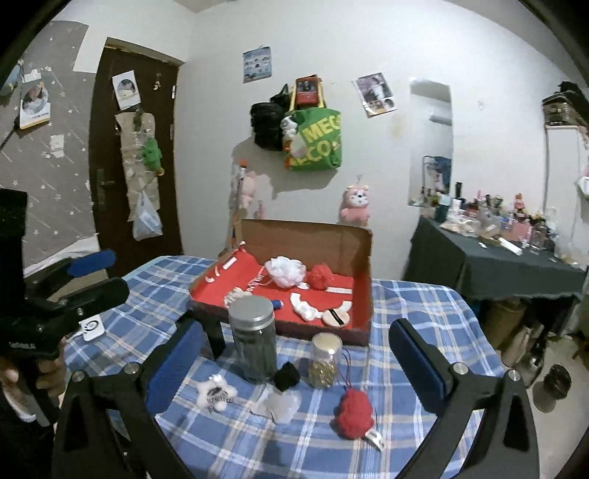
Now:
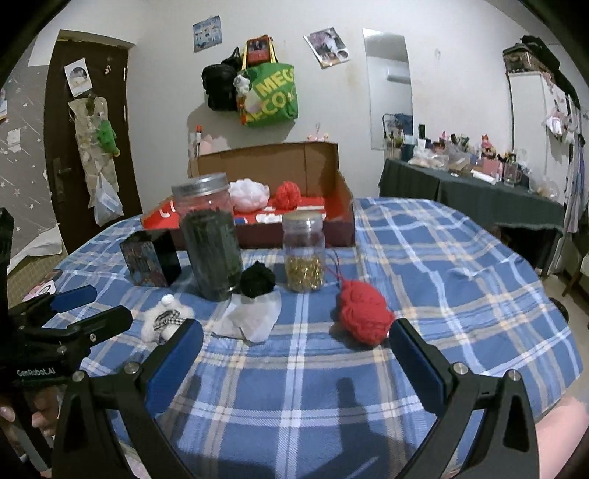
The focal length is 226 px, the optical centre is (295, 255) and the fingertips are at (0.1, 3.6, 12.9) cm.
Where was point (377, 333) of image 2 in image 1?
[358, 434]
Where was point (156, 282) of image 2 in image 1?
[205, 356]
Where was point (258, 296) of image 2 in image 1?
[286, 390]
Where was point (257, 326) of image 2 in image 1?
[283, 415]
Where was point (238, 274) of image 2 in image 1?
[273, 371]
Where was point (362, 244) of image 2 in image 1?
[374, 346]
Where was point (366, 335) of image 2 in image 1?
[350, 434]
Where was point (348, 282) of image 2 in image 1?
[350, 391]
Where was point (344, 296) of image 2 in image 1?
[344, 404]
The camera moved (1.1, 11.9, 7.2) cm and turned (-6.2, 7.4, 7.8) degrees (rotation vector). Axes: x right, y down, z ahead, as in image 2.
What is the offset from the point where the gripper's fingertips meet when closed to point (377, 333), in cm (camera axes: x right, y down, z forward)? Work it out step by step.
In image 1: (358, 434)
Lens distortion: too large to triangulate
Depth by eye ≈ 15.8 cm
Right of the camera ≈ 6.3 cm
Down from the camera ≈ 5.9 cm
From the fingertips = (right, down, depth) - fingertips = (6.3, 5.9, 15.8) - (0.1, 3.6, 12.9) = (6.2, 2.3, 2.9) cm
Between the fingers? no
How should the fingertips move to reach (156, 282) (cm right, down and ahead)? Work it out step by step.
In image 1: (205, 356)
Lens distortion: too large to triangulate
Depth by eye ≈ 25.7 cm
Right of the camera ≈ -18.4 cm
Down from the camera ≈ 3.6 cm
From the fingertips = (right, down, depth) - fingertips = (-18.4, 3.6, 25.7) - (0.1, 3.6, 12.9) = (-18.5, 0.0, 12.8) cm
Between the fingers? no
